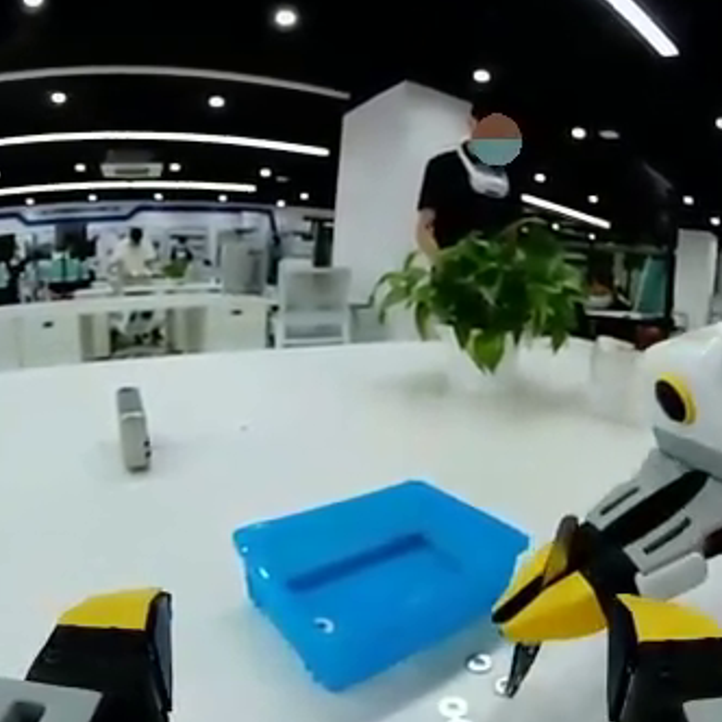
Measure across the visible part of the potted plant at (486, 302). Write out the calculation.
Real span ≈ 31.8 cm
Opposite edges: (416, 323), (579, 275)
Span in pixels = sqrt((579 - 416)^2 + (323 - 275)^2) = 170 px
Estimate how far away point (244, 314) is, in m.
2.699
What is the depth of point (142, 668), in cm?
6.4
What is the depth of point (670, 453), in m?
0.213
